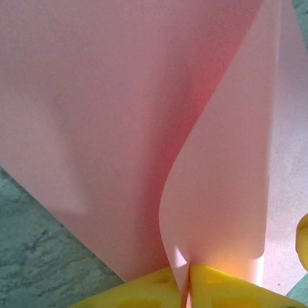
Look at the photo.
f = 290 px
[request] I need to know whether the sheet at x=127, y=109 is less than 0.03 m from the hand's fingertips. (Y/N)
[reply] N
